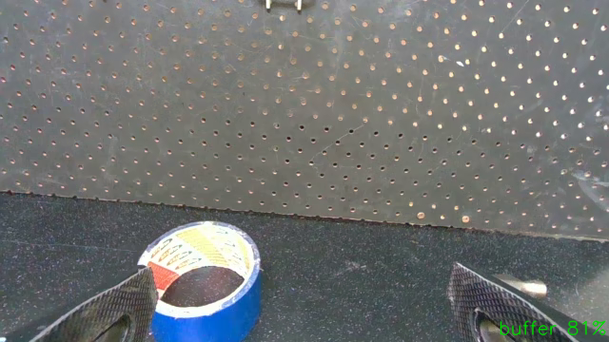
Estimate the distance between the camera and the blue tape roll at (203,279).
10.9 inches
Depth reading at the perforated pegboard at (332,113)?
12.4 inches
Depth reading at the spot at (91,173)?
13.8 inches
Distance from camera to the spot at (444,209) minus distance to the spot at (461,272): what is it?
10.1 inches
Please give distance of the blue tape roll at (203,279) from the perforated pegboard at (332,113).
7.8 inches
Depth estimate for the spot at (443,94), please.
12.0 inches
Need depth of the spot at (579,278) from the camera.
12.0 inches
